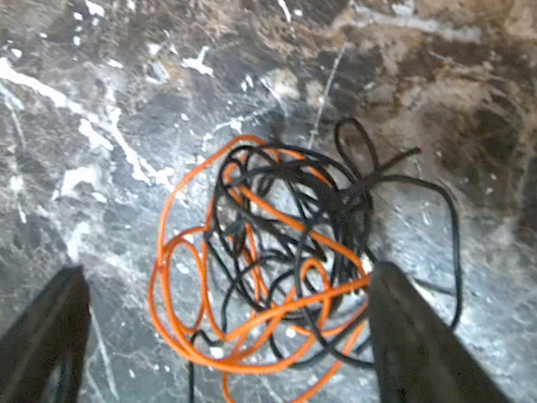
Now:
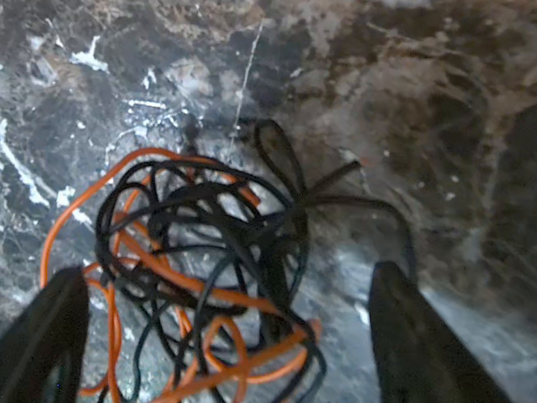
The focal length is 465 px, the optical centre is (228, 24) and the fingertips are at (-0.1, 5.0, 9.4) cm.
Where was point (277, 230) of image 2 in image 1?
[349, 201]
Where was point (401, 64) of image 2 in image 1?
[454, 84]
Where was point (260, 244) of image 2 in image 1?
[335, 211]
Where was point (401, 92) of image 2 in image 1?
[453, 106]
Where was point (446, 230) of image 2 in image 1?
[484, 218]
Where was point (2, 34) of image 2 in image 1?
[125, 40]
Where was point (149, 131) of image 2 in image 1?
[242, 125]
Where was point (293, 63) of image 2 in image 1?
[367, 78]
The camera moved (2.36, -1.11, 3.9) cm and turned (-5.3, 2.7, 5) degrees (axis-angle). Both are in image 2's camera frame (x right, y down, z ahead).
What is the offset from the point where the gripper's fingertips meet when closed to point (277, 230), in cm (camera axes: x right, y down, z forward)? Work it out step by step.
Same point in image 1: (349, 201)
Lens distortion: small
Corrected for the turn = (349, 201) rotated by (5.3, -2.7, -5) degrees = (335, 142)
Parallax in y = 142 - 230 = -88 px
Pixels from centre = 142 - 24 = 118 px
Depth = (focal length * move down - pixels from centre * move ahead) / parallax = (465 * (-1.11) - 118 * 3.9) / (-88) = (-516.15 - 460.2) / (-88) = -976.35 / (-88) = 11.1 cm
Right of the camera: about 1.2 cm
Down from the camera: about 4.6 cm
From the fingertips = (right, down, depth) - fingertips = (1.2, 4.6, 11.1) - (-0.1, 5.0, 9.4) = (1.3, -0.4, 1.7) cm
Would closing now pinch that exact spot? no
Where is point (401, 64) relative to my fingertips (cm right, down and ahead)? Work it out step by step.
Same point in image 1: (454, 84)
Lens distortion: small
Corrected for the turn = (454, 84) rotated by (5.3, -2.7, -5) degrees = (429, 22)
Parallax in y = 22 - 64 = -42 px
Pixels from centre = 22 - 24 = -2 px
Depth = (focal length * move down - pixels from centre * move ahead) / parallax = (465 * (-1.11) - (-2) * 3.9) / (-42) = (-516.15 - (-7.8)) / (-42) = -508.35 / (-42) = 12.1 cm
Right of the camera = (x - centre x) * depth / focal length = (401 - 228) * 12.1 / 465 = 4.5 cm
Down from the camera = (y - centre y) * depth / focal length = (64 - 24) * 12.1 / 465 = 1.0 cm
From the fingertips = (right, down, depth) - fingertips = (4.5, 1.0, 12.1) - (-0.1, 5.0, 9.4) = (4.6, -4.0, 2.7) cm
Would closing now pinch that exact spot? no
